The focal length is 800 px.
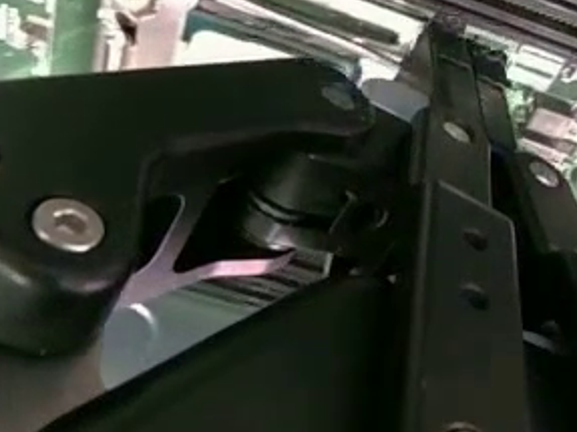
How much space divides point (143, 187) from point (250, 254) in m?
0.028

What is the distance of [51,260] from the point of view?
72mm

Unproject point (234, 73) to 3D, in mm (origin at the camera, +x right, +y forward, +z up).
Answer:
(-7, 106, 19)

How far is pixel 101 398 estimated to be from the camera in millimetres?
68

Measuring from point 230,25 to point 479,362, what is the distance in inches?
5.12

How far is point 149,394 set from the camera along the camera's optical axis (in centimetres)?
6.8

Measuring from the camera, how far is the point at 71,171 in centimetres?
8.1

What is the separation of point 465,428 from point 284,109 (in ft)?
0.169

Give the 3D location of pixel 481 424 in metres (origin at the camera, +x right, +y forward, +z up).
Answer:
(0.016, 0.066, -0.017)

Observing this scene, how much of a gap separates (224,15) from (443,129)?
0.278 feet

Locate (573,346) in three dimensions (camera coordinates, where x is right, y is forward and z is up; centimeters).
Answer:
(3.2, 8.8, -1.5)

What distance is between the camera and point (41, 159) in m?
0.080

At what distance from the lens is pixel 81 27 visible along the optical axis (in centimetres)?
20.0

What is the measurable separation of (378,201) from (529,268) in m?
0.022

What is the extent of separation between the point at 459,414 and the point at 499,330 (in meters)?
0.014

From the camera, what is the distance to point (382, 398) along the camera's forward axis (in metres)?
0.072

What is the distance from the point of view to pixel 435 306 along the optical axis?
77 millimetres

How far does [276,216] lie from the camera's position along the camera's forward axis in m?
0.109
